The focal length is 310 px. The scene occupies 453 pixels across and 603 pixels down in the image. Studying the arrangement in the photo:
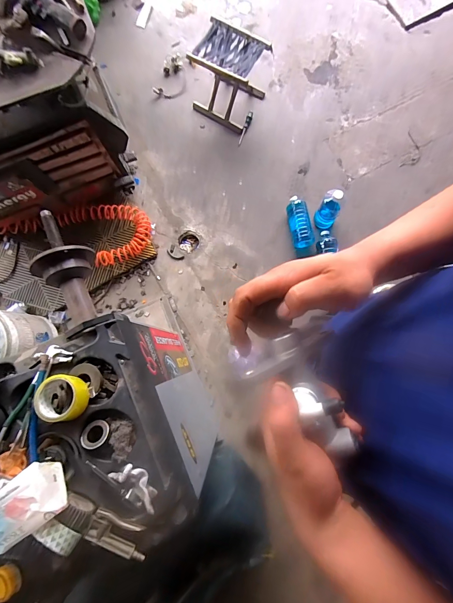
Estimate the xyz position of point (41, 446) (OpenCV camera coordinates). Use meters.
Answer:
(-0.371, 0.291, 0.615)

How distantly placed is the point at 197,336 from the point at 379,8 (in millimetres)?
1937

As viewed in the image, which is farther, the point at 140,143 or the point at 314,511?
the point at 140,143

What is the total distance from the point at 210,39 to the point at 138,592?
213.0 centimetres

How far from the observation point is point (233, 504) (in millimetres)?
886

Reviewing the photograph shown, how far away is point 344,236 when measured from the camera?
1549mm

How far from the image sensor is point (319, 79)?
5.141 feet

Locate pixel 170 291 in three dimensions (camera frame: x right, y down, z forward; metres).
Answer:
(-0.260, -0.045, 1.442)

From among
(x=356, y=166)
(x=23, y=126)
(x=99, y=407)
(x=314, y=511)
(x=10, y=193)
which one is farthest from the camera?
(x=356, y=166)

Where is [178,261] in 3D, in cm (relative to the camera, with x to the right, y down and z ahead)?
(-22.2, -18.6, 145.0)

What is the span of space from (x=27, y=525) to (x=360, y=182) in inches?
65.16

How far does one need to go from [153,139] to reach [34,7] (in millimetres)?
639

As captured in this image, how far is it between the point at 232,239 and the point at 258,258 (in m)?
0.151

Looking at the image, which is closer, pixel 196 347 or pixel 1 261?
pixel 196 347

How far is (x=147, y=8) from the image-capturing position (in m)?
1.840

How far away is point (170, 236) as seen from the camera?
1478 mm

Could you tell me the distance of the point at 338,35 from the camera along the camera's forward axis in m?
1.616

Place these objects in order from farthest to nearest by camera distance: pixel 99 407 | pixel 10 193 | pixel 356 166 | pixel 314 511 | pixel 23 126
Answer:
1. pixel 356 166
2. pixel 10 193
3. pixel 23 126
4. pixel 99 407
5. pixel 314 511

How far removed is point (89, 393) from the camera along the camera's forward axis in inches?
24.81

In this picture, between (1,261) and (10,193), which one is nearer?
(10,193)

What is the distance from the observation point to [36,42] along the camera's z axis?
101.2 cm

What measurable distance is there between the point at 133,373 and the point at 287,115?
4.830ft

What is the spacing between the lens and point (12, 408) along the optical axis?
64.8 centimetres
